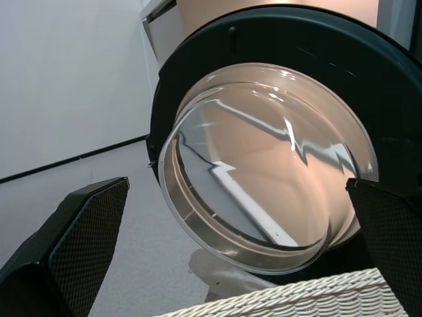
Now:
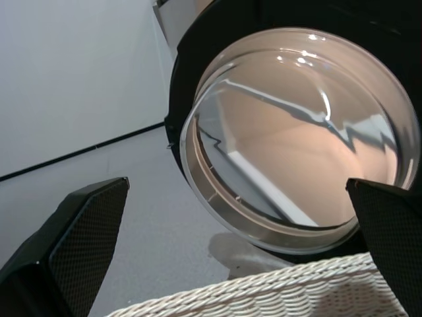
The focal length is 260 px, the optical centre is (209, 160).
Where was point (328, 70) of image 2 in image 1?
[295, 104]
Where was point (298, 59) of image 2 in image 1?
[270, 94]
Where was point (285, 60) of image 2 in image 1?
[259, 94]
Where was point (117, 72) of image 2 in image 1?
[105, 84]
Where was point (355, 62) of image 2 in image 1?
[319, 97]
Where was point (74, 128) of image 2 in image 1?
[58, 138]
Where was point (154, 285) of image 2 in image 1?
[132, 301]
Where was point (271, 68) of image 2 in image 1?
[244, 99]
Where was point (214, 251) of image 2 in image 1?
[194, 267]
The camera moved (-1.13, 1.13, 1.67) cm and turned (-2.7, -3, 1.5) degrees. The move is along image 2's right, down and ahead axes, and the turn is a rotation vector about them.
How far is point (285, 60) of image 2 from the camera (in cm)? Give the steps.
Same point in image 1: (259, 94)
Lens distortion: small
Without the rotation = (259, 94) rotated by (2.7, 3, -1.5) degrees = (272, 78)
Parallax in y = 78 - 60 = 18 px
Pixels from centre = 78 - 160 = -82 px
Depth = (focal length * move down - pixels from centre * move ahead) / parallax = (260 * 1.13 - (-82) * 1.67) / 18 = (293.8 - (-136.94)) / 18 = 430.74 / 18 = 23.9 cm
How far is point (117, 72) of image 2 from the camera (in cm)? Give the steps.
Same point in image 1: (105, 84)
Lens distortion: small
Without the rotation = (105, 84) rotated by (2.7, 3, -1.5) degrees = (117, 75)
Parallax in y = 75 - 72 = 3 px, too small to triangulate
Depth ~ 150.3 cm
